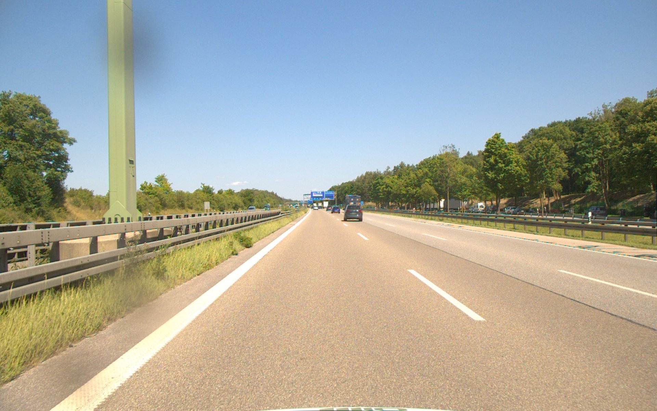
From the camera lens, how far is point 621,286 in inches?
409

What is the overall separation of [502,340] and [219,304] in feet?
13.6

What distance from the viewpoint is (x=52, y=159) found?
2154 inches

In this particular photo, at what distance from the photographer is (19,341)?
203 inches

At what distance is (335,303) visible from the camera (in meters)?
8.44

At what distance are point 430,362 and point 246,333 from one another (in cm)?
223

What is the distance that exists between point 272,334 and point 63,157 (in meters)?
57.4

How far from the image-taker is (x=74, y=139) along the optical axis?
5724 cm

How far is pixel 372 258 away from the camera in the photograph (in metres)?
15.5

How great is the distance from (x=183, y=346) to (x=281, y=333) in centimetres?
119

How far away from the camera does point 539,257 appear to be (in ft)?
53.4

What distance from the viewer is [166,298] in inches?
343

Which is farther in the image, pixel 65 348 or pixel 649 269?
pixel 649 269

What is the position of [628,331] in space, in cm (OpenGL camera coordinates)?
(355, -148, -667)

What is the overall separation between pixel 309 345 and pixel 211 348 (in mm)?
1044

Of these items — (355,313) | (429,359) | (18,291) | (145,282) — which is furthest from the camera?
(145,282)

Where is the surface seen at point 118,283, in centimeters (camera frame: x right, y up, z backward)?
(-329, -118, -844)

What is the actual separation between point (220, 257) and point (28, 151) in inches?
1811

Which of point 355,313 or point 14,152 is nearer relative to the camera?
point 355,313

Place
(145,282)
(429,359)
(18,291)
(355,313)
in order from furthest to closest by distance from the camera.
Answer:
(145,282) → (355,313) → (18,291) → (429,359)

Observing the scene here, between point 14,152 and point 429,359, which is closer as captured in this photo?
point 429,359

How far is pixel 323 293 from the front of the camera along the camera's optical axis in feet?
30.7

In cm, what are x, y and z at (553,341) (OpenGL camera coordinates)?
(243, -147, -611)
